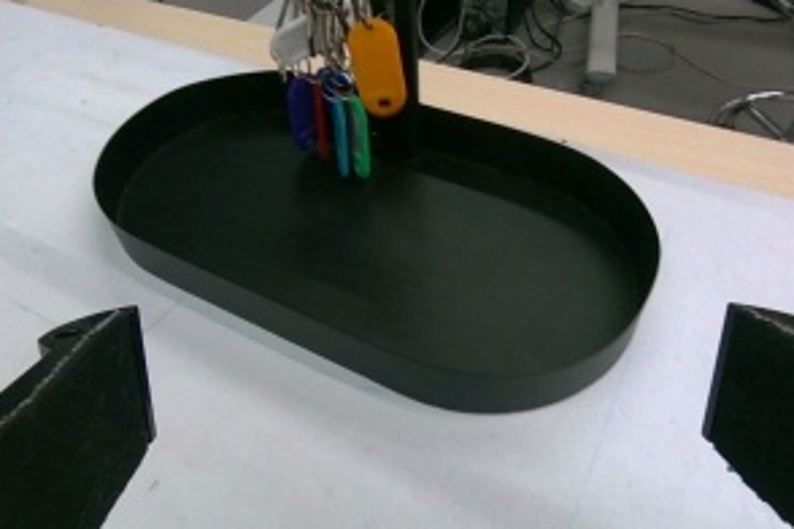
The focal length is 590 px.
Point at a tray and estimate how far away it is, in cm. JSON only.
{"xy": [495, 387], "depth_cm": 22.9}
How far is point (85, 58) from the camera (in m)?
0.46
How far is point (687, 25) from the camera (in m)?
1.71
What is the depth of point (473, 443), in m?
0.24
